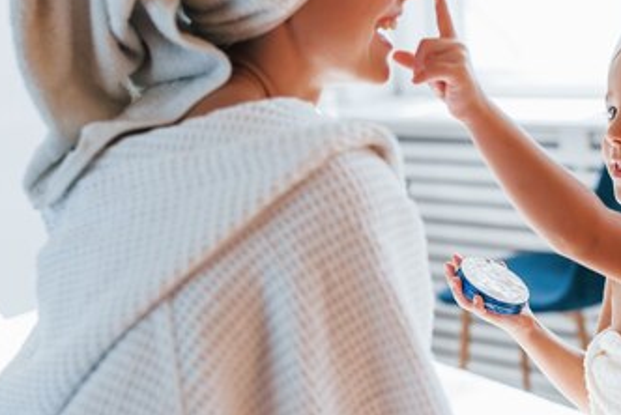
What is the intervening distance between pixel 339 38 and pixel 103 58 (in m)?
0.21

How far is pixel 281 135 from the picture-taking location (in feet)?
2.42

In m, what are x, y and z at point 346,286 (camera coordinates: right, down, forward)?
(0.03, 0.06, 0.71)

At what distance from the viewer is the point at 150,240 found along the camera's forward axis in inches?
28.8

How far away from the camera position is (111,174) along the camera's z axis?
32.0 inches

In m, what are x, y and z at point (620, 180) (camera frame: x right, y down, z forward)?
(0.38, -0.03, 1.22)

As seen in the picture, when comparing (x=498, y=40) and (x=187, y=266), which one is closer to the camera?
(x=187, y=266)

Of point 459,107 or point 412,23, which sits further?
point 412,23

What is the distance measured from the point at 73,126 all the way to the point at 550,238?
0.51 m

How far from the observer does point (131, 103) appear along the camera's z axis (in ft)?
2.99

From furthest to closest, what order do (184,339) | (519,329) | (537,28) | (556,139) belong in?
1. (537,28)
2. (556,139)
3. (519,329)
4. (184,339)

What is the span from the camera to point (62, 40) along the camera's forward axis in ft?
2.89

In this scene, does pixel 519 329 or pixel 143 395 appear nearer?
pixel 143 395

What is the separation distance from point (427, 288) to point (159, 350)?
0.21m

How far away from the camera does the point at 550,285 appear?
8.86ft

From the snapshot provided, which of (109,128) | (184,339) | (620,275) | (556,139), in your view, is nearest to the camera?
(184,339)

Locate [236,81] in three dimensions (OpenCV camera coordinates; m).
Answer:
(-0.06, -0.11, 0.90)

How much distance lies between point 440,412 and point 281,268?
159 mm

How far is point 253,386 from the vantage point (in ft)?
2.36

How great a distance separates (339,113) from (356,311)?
3026 mm

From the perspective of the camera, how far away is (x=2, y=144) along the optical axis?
2.42 m

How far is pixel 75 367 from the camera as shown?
2.40 ft

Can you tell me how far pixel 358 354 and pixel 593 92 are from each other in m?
2.79
